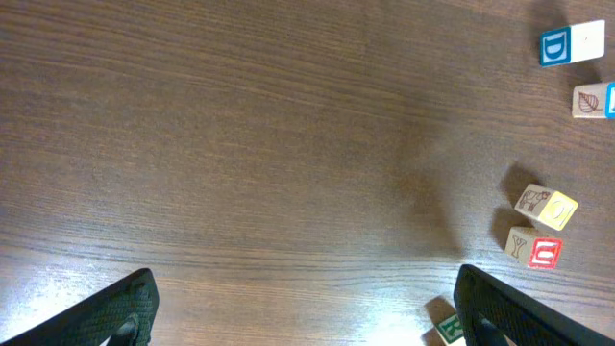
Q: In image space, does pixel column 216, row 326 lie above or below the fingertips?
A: In the photo, pixel column 216, row 326 is below the fingertips.
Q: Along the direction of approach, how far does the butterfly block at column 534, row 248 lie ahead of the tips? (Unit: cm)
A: Roughly 16.2 cm ahead of the tips.
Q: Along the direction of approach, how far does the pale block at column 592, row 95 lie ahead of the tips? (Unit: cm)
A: Roughly 21.4 cm ahead of the tips.
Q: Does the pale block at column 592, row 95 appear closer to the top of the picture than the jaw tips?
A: Yes.
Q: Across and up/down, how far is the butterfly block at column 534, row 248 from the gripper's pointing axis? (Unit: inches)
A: Go 8.5 in right and 4.7 in down.
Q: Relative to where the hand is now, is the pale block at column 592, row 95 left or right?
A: Right, judging by the image.
